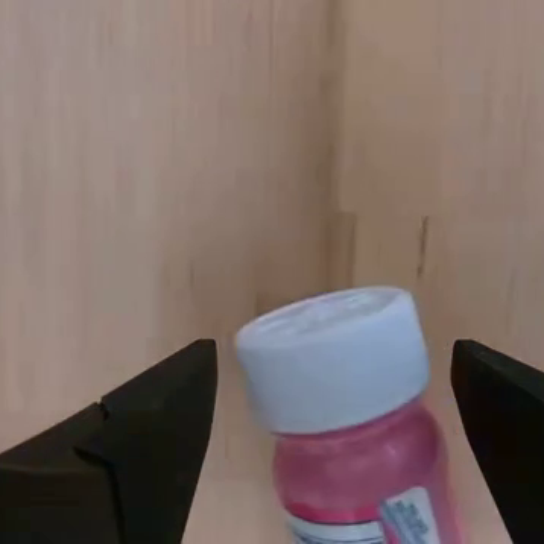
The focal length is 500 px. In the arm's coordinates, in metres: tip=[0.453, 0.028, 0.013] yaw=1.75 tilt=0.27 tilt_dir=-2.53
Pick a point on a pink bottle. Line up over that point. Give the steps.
Pink bottle: at (353, 400)
Where the gripper would land: (341, 358)
Gap right in the image ≈ 0.003 m
Gap up in the image ≈ -0.003 m
Image right, in the arm's axes = (cos(yaw), sin(yaw)) = (cos(1.75), sin(1.75)) = (-0.178, 0.984)
Image up, in the arm's axes = (-sin(yaw), cos(yaw)) = (-0.984, -0.178)
Move = gap right × image right + gap up × image up = 0.003 × (-0.178, 0.984) + (-0.003) × (-0.984, -0.178) = (0.002, 0.003) m
Goal = tip + move = (0.453, 0.028) + (0.002, 0.003) = (0.455, 0.031) m
Length of the move = √(0.002² + 0.003²) = 0.004 m
Already lined up (within 0.02 m)? 0.004 < 0.02, so yes
